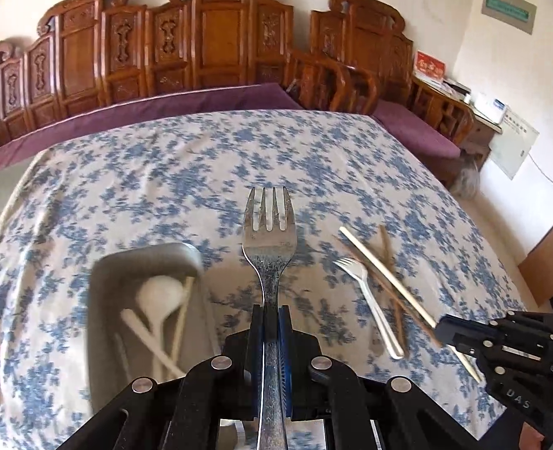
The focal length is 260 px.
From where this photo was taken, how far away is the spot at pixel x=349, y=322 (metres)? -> 0.268 metres
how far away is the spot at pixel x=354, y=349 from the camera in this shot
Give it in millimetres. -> 246 millimetres
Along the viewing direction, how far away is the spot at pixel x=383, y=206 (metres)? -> 0.422 metres
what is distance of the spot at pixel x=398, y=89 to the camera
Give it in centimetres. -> 132.5 centimetres
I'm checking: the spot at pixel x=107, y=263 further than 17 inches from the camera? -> No
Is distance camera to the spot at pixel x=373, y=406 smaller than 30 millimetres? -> No
